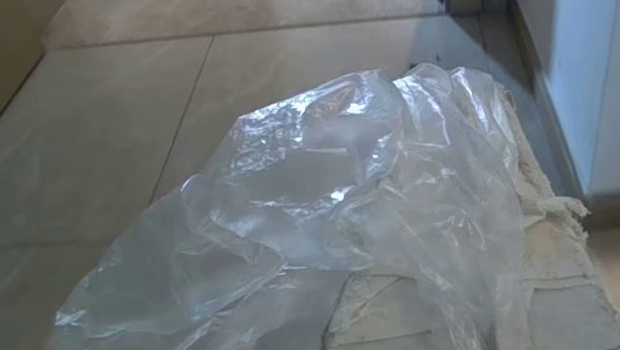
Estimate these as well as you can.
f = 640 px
(1) From where the camera sits, does pixel [257, 84] lie nearer than pixel [616, 130]? (Y/N)
Solution: N
(2) Is pixel [99, 200] further away from the camera than pixel [119, 22]? (Y/N)
Solution: N
(3) What is the depth value of pixel [105, 28] in metres? Tell me briefly.
Solution: Somewhere near 1.62m.
